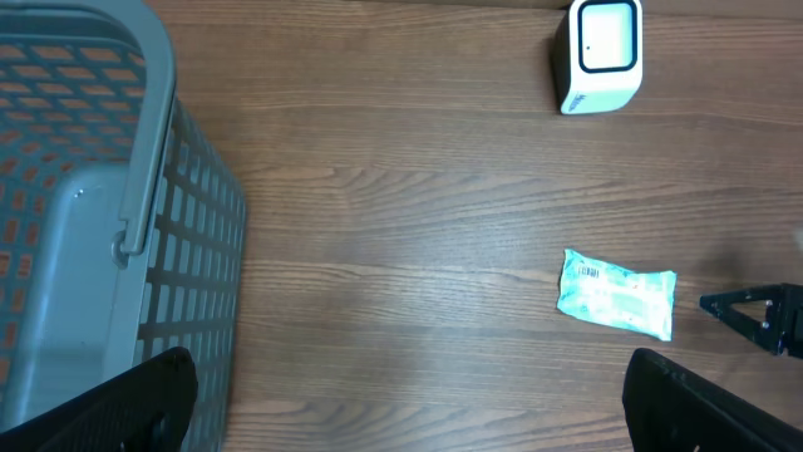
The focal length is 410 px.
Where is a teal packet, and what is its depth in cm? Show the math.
Position in the image: (615, 296)
Edges: (560, 283), (672, 307)
Size in the image = √((672 − 560)² + (307 − 283)²) = 115 px
Physical size ≈ 14.0 cm
Distance = focal length × physical size / size in the image = 410 × 14.0 / 115 = 49.9 cm
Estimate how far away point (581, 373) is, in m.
0.478
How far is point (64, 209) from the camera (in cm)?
48.8
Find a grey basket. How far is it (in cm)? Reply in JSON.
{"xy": [123, 201], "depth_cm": 22.2}
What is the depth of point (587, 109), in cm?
53.6
